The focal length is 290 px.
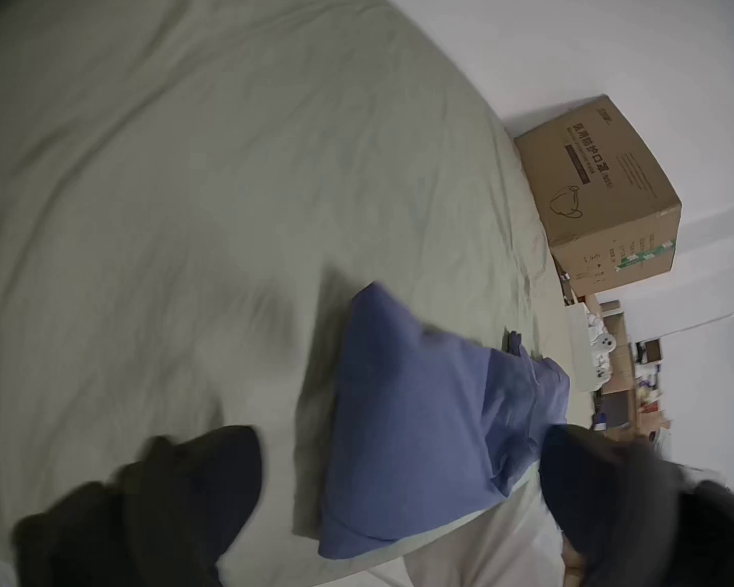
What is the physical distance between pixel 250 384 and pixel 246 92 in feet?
0.660

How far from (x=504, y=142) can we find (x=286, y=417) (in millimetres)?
1009

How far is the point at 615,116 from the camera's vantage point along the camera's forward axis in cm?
68.9

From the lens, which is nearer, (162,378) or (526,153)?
(162,378)

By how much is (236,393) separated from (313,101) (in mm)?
237

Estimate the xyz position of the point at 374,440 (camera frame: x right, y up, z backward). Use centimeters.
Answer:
(0.3, -7.5, -13.5)

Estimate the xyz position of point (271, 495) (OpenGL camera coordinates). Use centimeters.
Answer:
(-5.1, -10.0, -11.8)

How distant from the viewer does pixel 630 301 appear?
74.08 inches

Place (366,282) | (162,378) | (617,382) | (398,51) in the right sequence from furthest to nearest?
(617,382) → (398,51) → (366,282) → (162,378)

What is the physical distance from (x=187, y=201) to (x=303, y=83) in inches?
6.66

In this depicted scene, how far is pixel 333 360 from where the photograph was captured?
0.168 meters

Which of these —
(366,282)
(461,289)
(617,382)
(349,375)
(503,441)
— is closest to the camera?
(349,375)

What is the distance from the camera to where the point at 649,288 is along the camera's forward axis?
5.542 feet

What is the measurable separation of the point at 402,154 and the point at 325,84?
0.370 ft

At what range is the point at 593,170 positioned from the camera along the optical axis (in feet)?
2.435

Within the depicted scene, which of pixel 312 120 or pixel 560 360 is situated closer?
pixel 312 120

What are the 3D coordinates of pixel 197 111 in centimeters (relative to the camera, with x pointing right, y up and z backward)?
(-11.2, 11.6, -14.3)

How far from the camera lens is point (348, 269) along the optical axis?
0.196m

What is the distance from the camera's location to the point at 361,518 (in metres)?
0.119

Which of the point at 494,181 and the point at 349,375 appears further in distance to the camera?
the point at 494,181

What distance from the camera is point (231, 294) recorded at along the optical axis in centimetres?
13.8

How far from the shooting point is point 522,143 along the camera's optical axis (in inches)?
40.09
